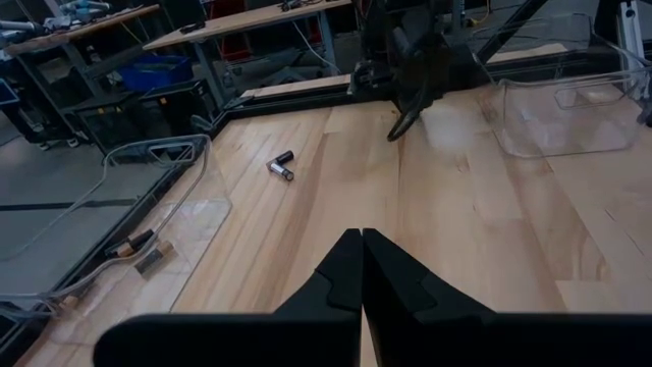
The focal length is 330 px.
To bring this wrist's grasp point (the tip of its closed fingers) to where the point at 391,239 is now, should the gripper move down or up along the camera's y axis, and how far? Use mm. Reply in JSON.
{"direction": "down", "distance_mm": 40}

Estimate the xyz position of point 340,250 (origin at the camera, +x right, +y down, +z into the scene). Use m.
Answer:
(0.003, 0.017, 0.086)

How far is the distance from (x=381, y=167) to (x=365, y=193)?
0.060 m

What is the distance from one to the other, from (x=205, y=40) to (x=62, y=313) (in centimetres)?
296.5

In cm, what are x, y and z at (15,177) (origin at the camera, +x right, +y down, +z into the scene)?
(-300.4, -8.2, 314.0)

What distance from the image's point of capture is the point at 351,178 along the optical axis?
0.479 m

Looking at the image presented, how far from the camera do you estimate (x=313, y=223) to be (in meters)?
0.418

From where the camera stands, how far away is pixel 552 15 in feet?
1.765

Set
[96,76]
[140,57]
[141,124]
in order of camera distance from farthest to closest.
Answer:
[140,57] → [96,76] → [141,124]

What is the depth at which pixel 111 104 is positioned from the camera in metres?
2.591

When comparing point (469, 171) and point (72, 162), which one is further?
point (72, 162)

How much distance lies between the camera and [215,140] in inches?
27.30

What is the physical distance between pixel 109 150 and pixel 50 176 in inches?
25.45

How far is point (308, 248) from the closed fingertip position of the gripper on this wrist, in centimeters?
28.2

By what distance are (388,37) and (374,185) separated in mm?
189

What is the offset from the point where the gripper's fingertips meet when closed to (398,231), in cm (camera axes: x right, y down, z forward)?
(7.0, 3.3, 26.6)

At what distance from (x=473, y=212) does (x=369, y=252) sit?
32.8cm

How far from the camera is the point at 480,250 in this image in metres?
0.331

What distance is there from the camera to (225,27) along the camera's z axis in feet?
9.298

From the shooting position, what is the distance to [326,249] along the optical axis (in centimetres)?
37.9

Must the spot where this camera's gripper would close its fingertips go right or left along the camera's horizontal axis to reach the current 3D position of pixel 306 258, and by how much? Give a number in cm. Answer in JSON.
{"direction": "left", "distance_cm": 3.5}

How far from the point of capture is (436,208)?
39.3 centimetres

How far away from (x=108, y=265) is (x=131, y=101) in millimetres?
2602

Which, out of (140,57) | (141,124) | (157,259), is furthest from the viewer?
(140,57)

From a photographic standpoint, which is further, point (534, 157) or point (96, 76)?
point (96, 76)

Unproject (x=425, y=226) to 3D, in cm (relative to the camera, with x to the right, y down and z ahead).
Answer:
(11.0, 4.6, 37.2)

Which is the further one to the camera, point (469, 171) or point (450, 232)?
point (469, 171)
